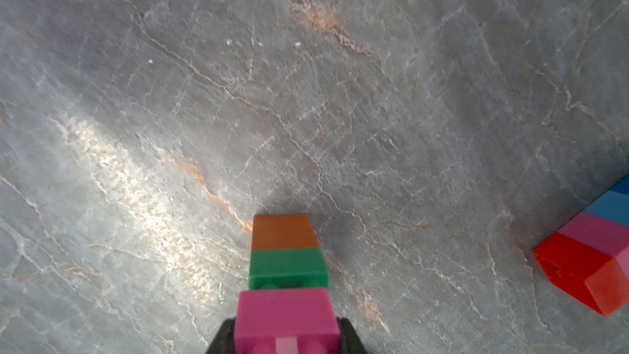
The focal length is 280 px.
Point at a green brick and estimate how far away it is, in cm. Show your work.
Location: (281, 269)
Endpoints: (249, 269), (327, 268)
Size in pixels = √((327 - 249)² + (269 - 268)²) = 78 px
Actual size ≈ 3.1 cm
Depth = focal length × actual size / size in pixels = 280 × 3.1 / 78 = 11.1 cm
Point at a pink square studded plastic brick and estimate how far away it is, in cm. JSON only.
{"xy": [286, 332], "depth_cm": 7.7}
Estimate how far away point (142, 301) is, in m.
0.17
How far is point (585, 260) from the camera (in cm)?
15.5
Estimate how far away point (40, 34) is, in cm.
12.8
